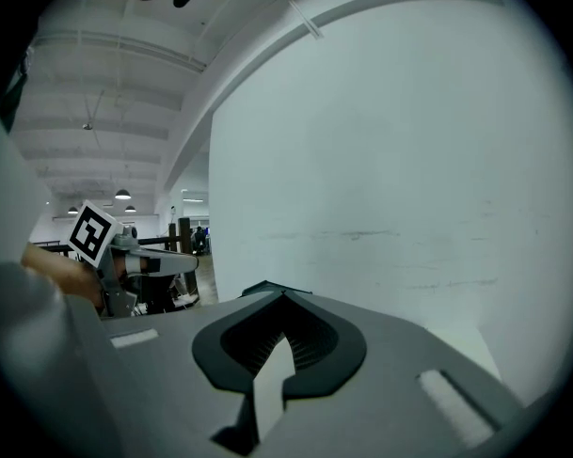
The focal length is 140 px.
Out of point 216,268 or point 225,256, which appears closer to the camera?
point 225,256

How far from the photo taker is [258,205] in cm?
61.4

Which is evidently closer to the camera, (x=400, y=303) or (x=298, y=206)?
(x=400, y=303)

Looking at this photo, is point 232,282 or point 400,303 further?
point 232,282

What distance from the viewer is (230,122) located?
0.737 meters

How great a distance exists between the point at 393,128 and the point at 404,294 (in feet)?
1.476

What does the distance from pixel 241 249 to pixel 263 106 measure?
0.733m

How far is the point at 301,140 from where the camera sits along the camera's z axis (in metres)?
0.454

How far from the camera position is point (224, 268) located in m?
0.856

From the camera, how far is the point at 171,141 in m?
2.109

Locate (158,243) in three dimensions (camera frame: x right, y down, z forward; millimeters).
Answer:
(-1631, 194, 1451)

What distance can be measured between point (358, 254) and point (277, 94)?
2.437ft

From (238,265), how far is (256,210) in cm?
33.9

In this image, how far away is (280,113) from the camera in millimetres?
498

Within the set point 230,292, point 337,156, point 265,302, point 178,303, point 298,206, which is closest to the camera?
point 265,302

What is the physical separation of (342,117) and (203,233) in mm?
5879

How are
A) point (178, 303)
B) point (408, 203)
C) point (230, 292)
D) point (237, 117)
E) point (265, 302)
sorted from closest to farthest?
point (265, 302) < point (408, 203) < point (237, 117) < point (230, 292) < point (178, 303)

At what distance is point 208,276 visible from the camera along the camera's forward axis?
292.3cm

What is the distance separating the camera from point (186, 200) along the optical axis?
3.991 meters

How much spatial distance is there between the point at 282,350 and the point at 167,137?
4.681m

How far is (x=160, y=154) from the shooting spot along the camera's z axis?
2.923 metres

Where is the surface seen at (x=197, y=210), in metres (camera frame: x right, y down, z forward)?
(-2.971, -0.610, 4.244)

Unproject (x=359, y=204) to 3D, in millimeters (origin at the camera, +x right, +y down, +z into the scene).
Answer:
(203, -67, 365)
